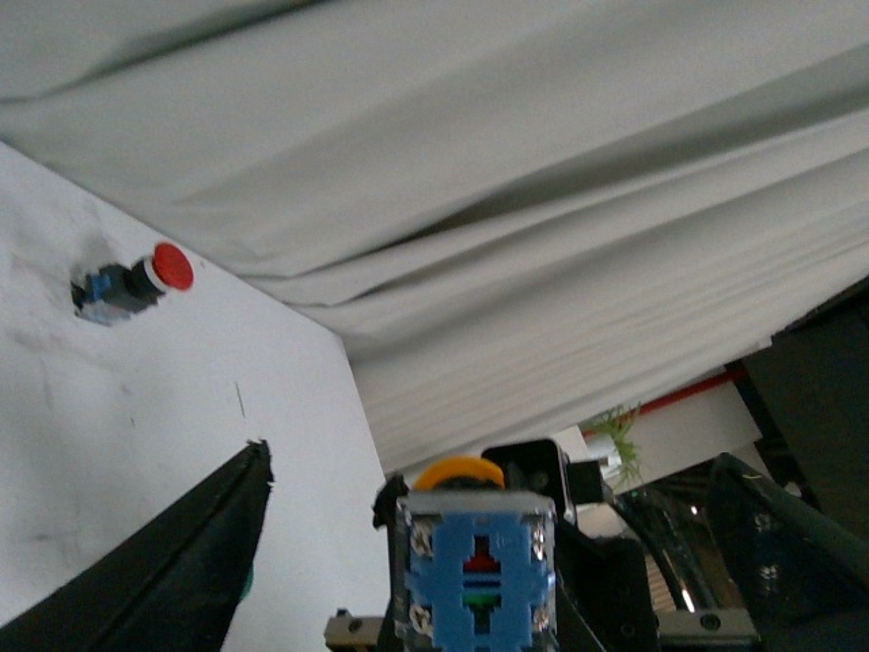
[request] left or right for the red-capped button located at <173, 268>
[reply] Left, as far as I can tell.
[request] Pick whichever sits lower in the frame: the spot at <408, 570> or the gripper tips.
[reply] In the frame, the spot at <408, 570> appears lower than the gripper tips.
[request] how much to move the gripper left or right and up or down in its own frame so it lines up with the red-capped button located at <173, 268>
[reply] Shift 7.8 inches left and 3.3 inches down.
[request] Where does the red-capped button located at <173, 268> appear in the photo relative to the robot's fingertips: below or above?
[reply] The red-capped button located at <173, 268> appears above the robot's fingertips in the photo.
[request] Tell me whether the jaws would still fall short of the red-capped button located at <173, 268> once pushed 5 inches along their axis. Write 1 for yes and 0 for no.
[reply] 1
